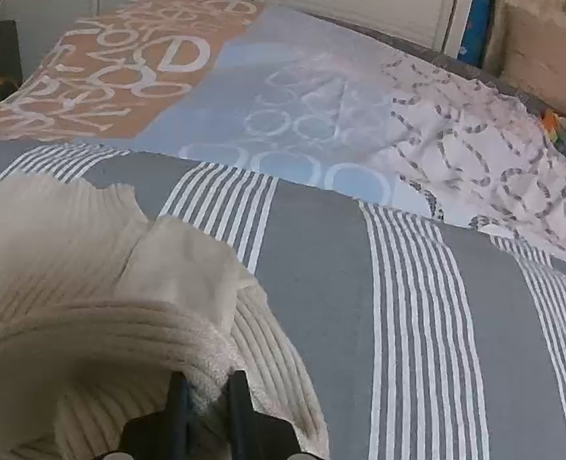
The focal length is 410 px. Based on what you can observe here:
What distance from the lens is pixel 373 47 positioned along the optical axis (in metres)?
1.504

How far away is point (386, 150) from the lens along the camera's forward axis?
30.03 inches

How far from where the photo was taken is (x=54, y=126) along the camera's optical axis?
2.607 feet

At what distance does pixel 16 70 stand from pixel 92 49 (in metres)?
1.612

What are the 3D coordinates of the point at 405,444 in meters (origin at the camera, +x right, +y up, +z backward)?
(0.076, -0.119, -0.211)

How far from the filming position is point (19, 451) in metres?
0.123

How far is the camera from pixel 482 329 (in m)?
0.297

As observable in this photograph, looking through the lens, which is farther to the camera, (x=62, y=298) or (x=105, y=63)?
(x=105, y=63)

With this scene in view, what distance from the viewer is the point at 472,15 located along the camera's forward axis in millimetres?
1873

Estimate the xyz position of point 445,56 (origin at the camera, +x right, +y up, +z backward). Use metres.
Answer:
(0.840, 0.872, -1.847)

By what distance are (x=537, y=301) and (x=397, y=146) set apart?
0.515 metres

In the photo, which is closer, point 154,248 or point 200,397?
point 200,397

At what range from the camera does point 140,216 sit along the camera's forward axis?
303 millimetres

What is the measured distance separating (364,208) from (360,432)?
0.242m

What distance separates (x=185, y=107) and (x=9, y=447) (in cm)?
85.8

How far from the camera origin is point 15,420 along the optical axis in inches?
4.76

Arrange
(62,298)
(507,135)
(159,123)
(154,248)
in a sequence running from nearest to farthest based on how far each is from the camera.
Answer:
(62,298) → (154,248) → (159,123) → (507,135)

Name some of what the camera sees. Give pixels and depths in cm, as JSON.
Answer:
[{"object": "bed", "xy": [424, 324], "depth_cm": 28.8}]
